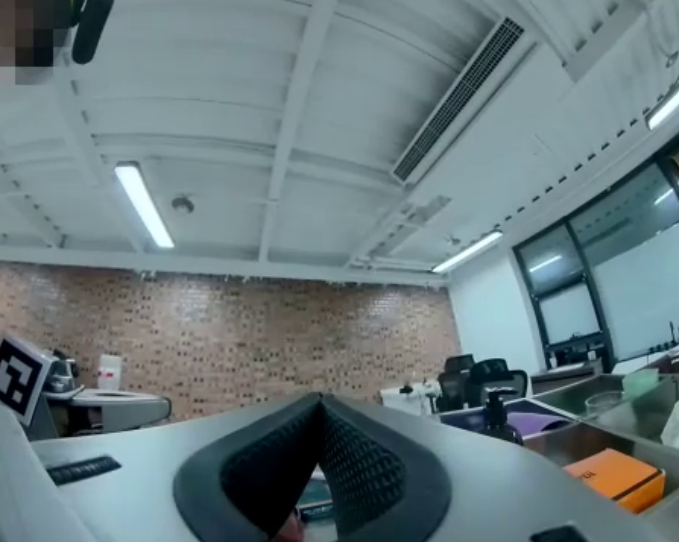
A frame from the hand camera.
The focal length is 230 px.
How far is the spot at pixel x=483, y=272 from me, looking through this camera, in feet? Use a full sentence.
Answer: The spot at pixel x=483, y=272 sits 16.0 ft from the camera.
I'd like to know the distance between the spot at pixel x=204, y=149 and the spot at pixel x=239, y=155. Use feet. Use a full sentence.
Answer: distance from the spot at pixel x=204, y=149 to the spot at pixel x=239, y=155 is roughly 1.4 ft
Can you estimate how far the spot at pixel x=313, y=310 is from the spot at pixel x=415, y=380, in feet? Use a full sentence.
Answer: The distance separating the spot at pixel x=415, y=380 and the spot at pixel x=313, y=310 is roughly 8.3 ft.
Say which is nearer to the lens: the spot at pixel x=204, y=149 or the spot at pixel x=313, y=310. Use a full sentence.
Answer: Comparing the spot at pixel x=204, y=149 and the spot at pixel x=313, y=310, the smaller distance from the camera belongs to the spot at pixel x=204, y=149.
